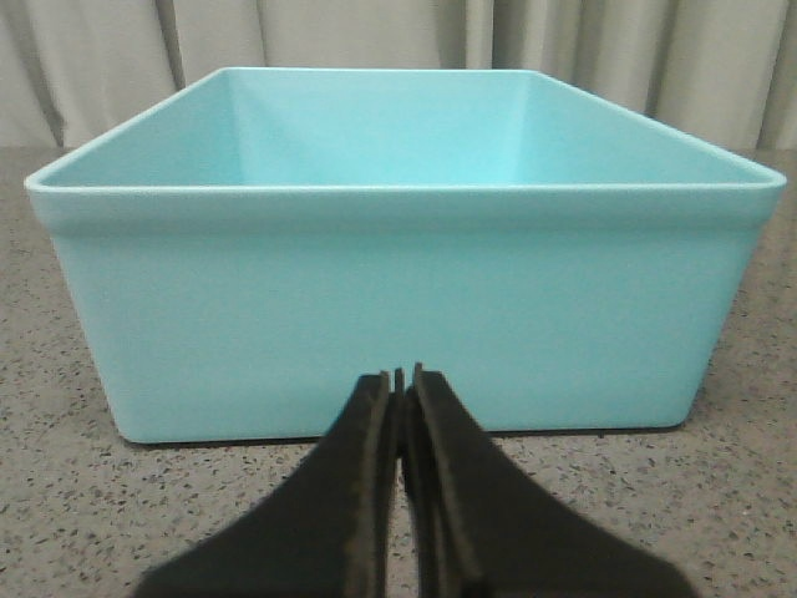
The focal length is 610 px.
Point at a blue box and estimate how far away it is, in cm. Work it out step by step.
Location: (399, 312)
Opposite edges: (60, 260), (757, 238)
Apparent span = √((757 - 60)² + (260 - 238)²) = 697 px
Actual span ≈ 22.2 cm
Distance = focal length · actual span / apparent span = 610 · 22.2 / 697 = 19.4 cm
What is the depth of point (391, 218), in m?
0.19
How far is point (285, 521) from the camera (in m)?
0.07
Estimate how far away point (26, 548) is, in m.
0.19
